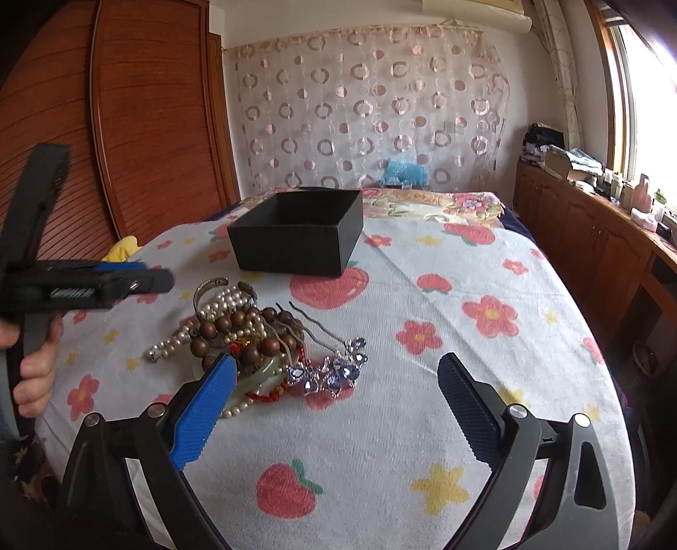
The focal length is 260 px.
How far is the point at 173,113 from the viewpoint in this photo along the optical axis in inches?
32.38

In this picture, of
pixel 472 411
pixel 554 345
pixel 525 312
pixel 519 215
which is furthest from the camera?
pixel 519 215

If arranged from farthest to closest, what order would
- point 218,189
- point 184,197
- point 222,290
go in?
point 218,189 → point 184,197 → point 222,290

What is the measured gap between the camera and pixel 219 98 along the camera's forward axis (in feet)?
5.464

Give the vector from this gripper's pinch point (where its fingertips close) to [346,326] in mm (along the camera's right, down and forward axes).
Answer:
(6, -3, 79)

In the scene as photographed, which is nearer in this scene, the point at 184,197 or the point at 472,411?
the point at 472,411

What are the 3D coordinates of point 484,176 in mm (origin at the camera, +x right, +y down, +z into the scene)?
(1192, -878, 1734)

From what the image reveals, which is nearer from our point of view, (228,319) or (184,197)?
(228,319)

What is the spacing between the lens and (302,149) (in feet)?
6.485

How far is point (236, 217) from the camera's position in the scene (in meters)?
1.127

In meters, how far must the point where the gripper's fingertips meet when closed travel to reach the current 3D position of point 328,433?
0.051

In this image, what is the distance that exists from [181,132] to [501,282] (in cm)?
134.0

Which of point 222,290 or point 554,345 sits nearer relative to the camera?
point 554,345

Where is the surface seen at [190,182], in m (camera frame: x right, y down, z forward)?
(-0.717, -0.501, 1.057)

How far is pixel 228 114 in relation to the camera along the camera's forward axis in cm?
184.8

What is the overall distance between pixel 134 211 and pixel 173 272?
2.519 feet

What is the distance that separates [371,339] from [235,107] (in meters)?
2.484

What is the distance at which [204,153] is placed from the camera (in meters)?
1.108

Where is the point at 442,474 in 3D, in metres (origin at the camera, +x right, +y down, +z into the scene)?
(0.057, 0.103, 0.105)

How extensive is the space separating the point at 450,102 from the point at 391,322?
6.827 feet

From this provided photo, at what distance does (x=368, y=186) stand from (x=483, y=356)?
2.108 meters

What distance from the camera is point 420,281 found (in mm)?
248

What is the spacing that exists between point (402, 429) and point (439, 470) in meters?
0.035

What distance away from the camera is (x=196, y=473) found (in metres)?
0.109

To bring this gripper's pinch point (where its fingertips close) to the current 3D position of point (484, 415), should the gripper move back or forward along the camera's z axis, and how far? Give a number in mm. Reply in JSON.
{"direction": "back", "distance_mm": 64}

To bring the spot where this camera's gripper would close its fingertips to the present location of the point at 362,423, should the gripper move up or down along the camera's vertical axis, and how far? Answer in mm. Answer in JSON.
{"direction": "down", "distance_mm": 46}

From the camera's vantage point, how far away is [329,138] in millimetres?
1886
